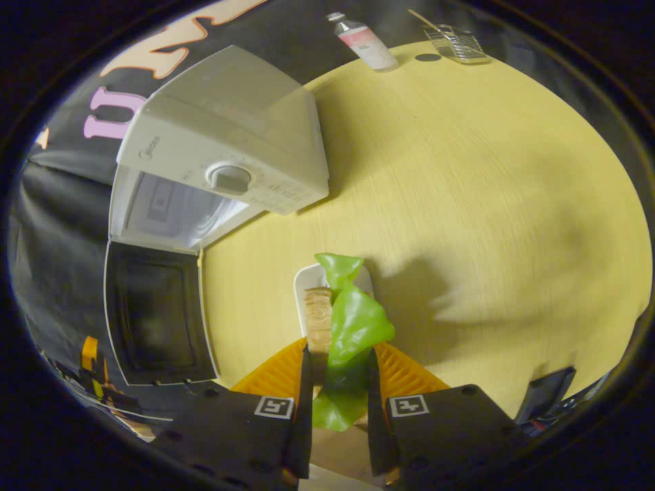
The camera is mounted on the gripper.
**Question:** How far does the camera sit from the wooden table at (479, 191)?
**Answer:** About 17.7 cm.

**Question:** Give me the range from the camera to the white microwave at (227, 150).
**Answer:** About 16.0 cm.

**Question:** Say how far the white microwave at (227, 150) is from the wooden table at (479, 191).
**Answer:** About 24.3 cm.

**Question:** For my depth test, please say which of point (464, 269) and point (227, 336) is the farther object.
**Answer:** Point (227, 336).

**Question:** What's the z-distance of point (497, 228) from the camera?
**Answer:** About 16.2 cm.

